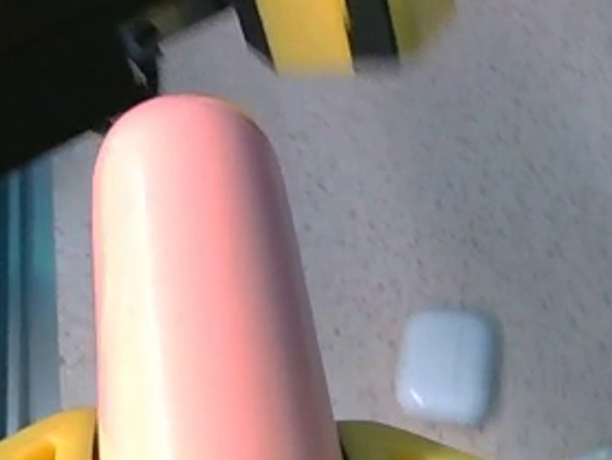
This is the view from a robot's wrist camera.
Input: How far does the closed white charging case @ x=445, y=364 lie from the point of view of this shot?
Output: 44.6 cm.
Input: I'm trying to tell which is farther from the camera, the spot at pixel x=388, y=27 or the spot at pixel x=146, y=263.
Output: The spot at pixel x=388, y=27.
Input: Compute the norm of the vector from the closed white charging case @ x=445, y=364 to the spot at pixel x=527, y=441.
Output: 5.1 cm.
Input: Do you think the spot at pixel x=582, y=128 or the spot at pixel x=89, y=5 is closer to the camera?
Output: The spot at pixel x=89, y=5.
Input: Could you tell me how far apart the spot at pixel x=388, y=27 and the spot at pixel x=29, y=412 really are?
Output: 39.2 cm.
